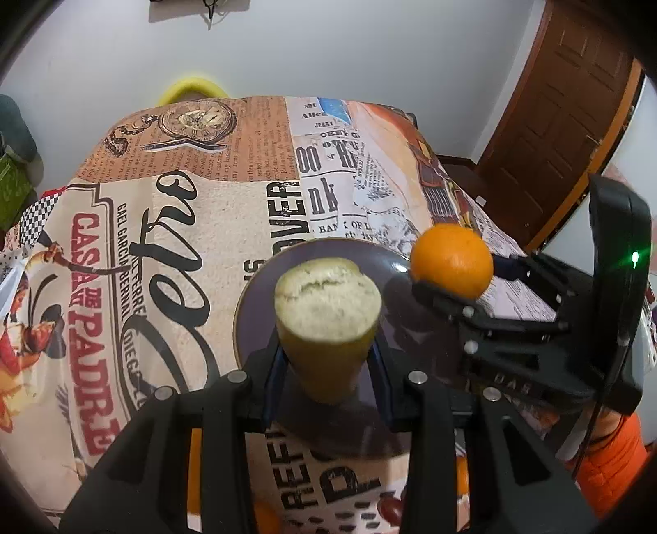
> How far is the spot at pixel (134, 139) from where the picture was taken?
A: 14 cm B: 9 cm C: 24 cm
C
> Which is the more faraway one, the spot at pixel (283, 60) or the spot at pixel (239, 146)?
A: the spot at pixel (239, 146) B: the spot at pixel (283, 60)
B
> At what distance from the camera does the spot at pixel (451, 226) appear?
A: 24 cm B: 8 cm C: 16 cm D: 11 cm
C
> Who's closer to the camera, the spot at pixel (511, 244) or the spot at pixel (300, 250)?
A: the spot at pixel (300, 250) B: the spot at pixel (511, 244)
A
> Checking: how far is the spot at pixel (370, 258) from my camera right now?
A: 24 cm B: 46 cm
A
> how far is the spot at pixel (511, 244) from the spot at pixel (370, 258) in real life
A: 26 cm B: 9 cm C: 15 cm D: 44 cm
A
